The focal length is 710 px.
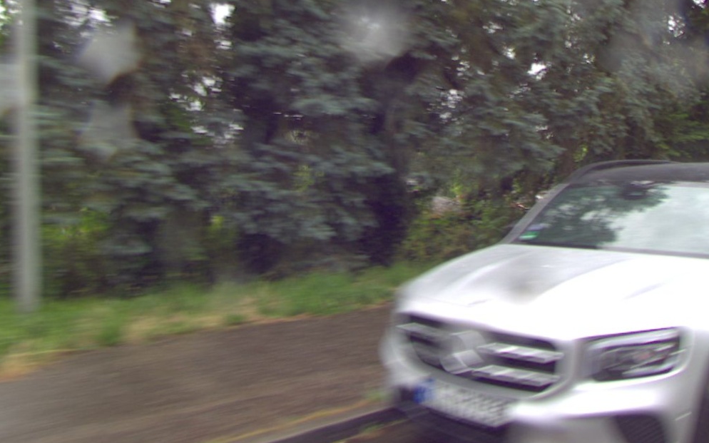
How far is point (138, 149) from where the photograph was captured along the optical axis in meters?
7.25

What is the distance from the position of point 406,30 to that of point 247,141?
258cm

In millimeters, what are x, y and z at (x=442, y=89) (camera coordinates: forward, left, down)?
(10695, -1335, -1928)

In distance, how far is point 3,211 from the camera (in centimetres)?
729

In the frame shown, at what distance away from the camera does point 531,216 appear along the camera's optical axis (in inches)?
196

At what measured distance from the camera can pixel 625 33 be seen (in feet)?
41.8

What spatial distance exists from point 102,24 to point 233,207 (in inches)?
100

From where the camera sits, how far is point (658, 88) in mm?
12340

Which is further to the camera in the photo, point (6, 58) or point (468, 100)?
point (468, 100)

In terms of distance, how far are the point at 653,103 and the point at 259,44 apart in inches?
298

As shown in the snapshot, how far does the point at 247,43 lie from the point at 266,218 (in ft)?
6.37

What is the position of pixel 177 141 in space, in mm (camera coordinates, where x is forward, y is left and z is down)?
(7921, 1991, -869)

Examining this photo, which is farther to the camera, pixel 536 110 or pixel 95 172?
pixel 536 110

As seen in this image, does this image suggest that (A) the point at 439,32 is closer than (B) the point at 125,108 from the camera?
No

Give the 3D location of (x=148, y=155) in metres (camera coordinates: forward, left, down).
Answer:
(7.48, 2.20, -0.68)

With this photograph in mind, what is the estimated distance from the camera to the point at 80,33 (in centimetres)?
861

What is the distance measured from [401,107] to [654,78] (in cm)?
521

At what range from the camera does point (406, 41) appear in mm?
10106

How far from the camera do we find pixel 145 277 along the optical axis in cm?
828

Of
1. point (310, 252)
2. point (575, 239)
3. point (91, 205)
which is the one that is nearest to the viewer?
point (575, 239)

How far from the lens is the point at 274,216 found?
8184mm

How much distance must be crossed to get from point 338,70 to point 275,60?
0.80 meters

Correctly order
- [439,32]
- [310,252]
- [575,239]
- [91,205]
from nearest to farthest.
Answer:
[575,239]
[91,205]
[310,252]
[439,32]
